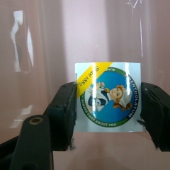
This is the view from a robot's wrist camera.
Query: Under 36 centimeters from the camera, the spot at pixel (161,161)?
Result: yes
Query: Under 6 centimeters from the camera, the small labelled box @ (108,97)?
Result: no
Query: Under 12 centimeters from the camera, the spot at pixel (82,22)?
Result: no
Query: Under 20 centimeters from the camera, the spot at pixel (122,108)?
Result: yes
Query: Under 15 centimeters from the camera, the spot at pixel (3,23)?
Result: no
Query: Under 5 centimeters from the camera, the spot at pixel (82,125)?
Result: no
